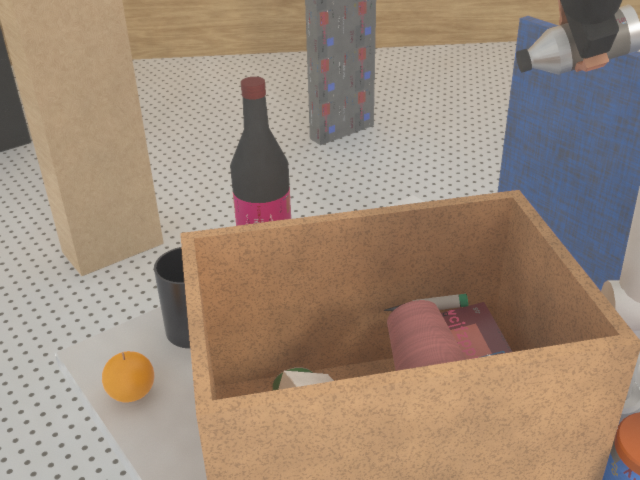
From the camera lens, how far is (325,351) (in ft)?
3.045

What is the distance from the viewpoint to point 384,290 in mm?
892

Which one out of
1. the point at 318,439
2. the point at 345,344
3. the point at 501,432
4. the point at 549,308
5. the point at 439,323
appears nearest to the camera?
the point at 318,439

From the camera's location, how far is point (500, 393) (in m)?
0.656

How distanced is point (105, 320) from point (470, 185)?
4.190ft

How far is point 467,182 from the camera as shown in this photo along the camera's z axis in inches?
102.92

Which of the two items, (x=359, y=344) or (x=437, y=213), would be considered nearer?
(x=437, y=213)

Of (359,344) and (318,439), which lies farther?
(359,344)

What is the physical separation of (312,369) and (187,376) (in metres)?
0.154

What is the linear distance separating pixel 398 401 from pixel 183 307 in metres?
0.390

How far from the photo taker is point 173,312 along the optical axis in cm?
95.4

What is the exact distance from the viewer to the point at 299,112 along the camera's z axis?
3.095 meters

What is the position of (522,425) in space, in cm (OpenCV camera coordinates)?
(18.2, 16.6, 68.6)

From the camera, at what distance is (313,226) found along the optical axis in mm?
822

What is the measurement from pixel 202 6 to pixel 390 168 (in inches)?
54.03

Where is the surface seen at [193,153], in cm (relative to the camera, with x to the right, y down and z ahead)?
(-46.7, -32.0, 283.0)

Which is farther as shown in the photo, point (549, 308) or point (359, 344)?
point (359, 344)

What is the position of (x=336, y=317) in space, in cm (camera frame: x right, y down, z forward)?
(1.9, 9.1, 90.1)

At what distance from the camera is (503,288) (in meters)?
0.915

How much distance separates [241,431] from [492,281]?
1.365 feet

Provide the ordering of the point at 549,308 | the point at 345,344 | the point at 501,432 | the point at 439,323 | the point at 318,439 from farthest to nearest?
1. the point at 345,344
2. the point at 549,308
3. the point at 439,323
4. the point at 501,432
5. the point at 318,439

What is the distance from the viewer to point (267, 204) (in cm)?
98.9

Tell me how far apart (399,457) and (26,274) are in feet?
5.979
